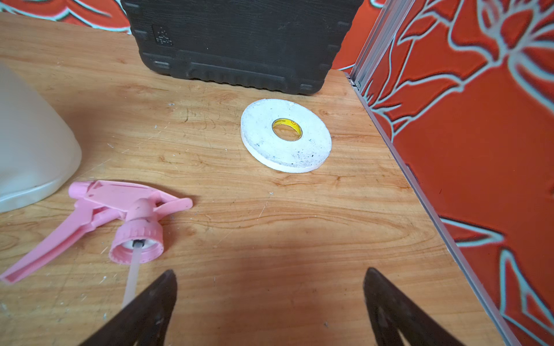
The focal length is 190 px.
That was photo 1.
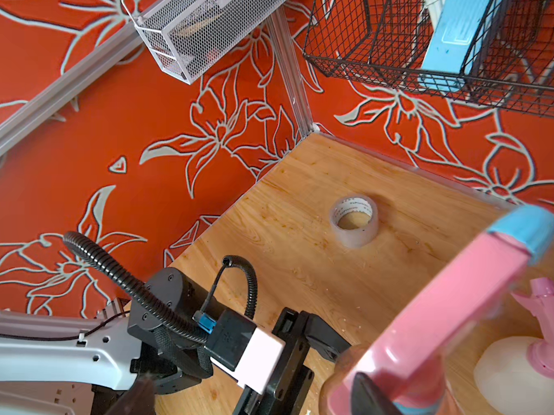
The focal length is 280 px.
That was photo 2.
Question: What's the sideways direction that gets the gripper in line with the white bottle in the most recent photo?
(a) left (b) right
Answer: b

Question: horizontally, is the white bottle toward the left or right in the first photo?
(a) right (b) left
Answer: b

